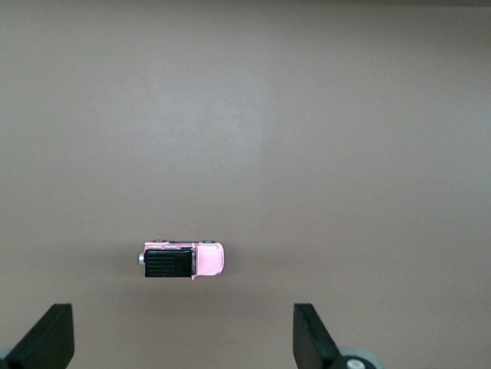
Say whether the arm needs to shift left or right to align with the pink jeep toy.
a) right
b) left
b)
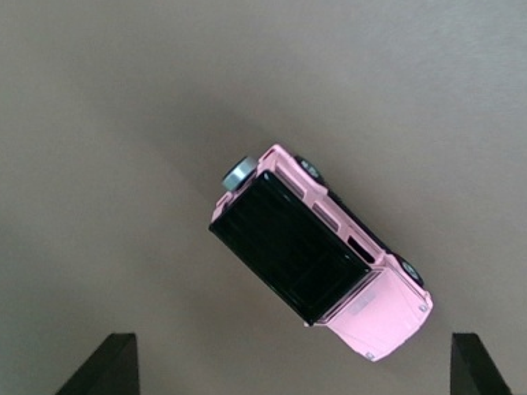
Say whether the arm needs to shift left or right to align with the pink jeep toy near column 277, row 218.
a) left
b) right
a)
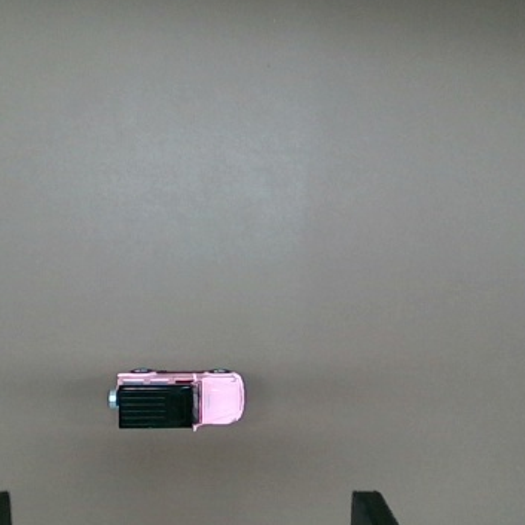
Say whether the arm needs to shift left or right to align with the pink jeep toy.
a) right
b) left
b)
